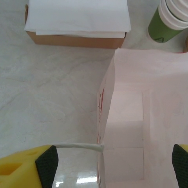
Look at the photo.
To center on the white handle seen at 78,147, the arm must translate left.
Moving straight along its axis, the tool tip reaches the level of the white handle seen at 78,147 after 19 cm.
